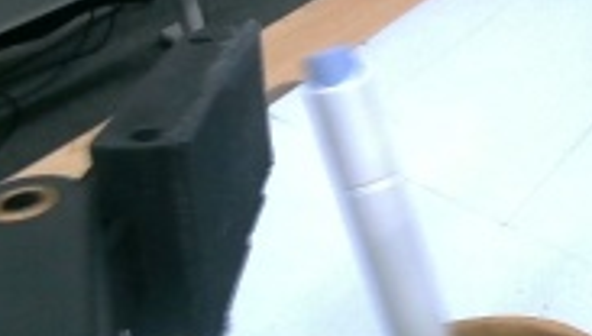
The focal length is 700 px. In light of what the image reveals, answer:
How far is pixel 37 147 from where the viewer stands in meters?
1.670

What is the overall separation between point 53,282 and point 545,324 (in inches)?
4.63

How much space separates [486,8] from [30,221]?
384 mm

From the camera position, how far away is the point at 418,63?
38.6 centimetres

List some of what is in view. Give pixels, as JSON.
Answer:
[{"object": "white pen", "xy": [386, 231]}]

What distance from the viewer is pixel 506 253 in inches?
10.70

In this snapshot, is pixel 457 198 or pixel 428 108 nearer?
pixel 457 198

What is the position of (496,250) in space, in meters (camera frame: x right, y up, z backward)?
(0.080, -0.033, -0.274)

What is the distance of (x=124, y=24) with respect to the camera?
2.078 metres

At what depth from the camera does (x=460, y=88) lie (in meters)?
0.359

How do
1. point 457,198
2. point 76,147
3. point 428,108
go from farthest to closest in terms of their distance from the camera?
point 76,147, point 428,108, point 457,198

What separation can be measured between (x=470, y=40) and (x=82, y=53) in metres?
1.735

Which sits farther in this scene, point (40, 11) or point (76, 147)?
point (40, 11)

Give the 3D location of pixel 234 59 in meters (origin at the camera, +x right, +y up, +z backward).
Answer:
(-0.008, 0.015, -0.099)

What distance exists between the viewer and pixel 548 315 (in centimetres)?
24.5

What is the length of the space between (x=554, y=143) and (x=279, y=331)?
0.150 m

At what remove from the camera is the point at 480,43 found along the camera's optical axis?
1.278ft

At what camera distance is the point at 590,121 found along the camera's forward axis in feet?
1.047
